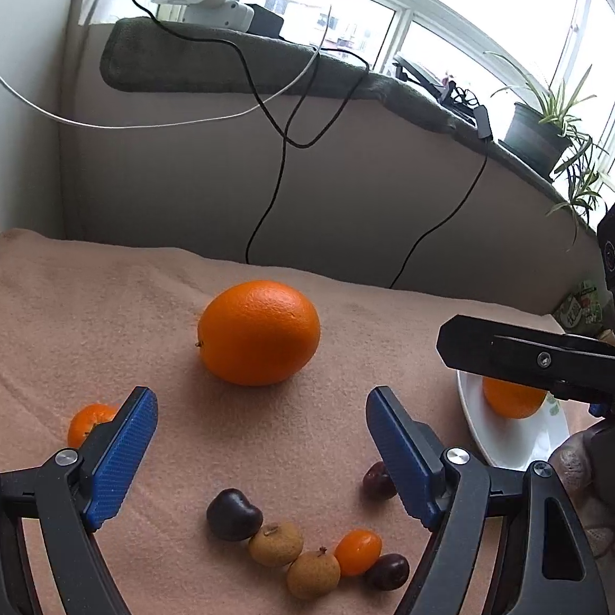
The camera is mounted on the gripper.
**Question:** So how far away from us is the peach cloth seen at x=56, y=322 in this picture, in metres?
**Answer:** The peach cloth seen at x=56, y=322 sits about 0.191 m away.

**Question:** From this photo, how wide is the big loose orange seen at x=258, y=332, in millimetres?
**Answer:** The big loose orange seen at x=258, y=332: about 73 mm.

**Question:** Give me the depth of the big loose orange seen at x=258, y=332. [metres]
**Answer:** About 0.173 m.

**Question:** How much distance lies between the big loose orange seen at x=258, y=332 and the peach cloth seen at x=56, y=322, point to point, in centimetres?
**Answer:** It's about 13.9 cm.

